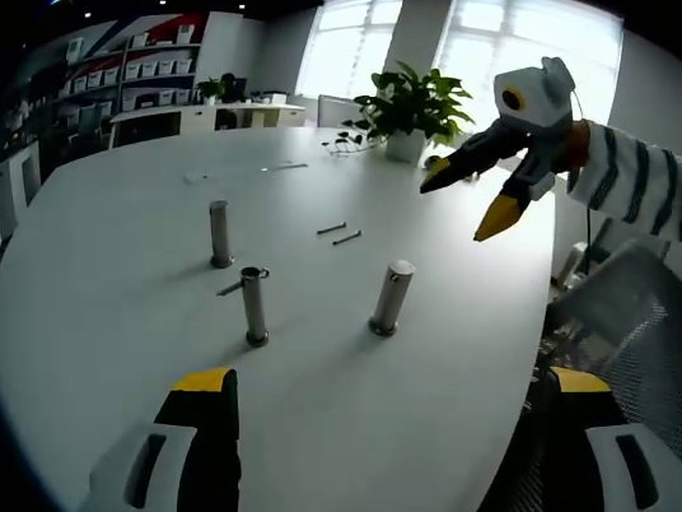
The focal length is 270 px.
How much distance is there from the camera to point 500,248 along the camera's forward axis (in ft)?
1.349

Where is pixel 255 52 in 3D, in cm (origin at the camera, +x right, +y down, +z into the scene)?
(-190.5, -394.9, 402.4)

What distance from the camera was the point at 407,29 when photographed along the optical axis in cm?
210.7

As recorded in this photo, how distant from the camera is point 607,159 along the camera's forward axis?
16.1 centimetres

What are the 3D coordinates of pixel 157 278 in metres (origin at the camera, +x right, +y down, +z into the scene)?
(-0.189, 0.022, 0.226)

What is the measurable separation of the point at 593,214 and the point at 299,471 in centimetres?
251.3

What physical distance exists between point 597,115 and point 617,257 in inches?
89.53

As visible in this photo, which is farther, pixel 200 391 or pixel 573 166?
pixel 573 166

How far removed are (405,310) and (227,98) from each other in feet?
12.357

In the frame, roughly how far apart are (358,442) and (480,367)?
0.418ft

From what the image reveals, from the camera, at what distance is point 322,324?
222 mm

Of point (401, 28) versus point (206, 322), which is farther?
point (401, 28)

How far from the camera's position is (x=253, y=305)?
0.171 m

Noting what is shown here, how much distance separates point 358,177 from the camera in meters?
0.603

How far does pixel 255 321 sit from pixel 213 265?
0.376ft

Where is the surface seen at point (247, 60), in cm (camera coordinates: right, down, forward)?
(-202.4, -375.9, 403.2)

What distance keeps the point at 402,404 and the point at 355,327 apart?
0.257 feet

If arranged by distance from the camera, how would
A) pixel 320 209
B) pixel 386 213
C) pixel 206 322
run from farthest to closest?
pixel 386 213 > pixel 320 209 > pixel 206 322

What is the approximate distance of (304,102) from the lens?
3649 millimetres

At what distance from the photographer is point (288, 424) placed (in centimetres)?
14.3

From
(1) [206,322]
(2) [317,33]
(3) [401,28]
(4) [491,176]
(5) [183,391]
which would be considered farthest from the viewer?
(2) [317,33]

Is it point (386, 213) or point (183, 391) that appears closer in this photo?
point (183, 391)

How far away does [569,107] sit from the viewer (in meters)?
0.155
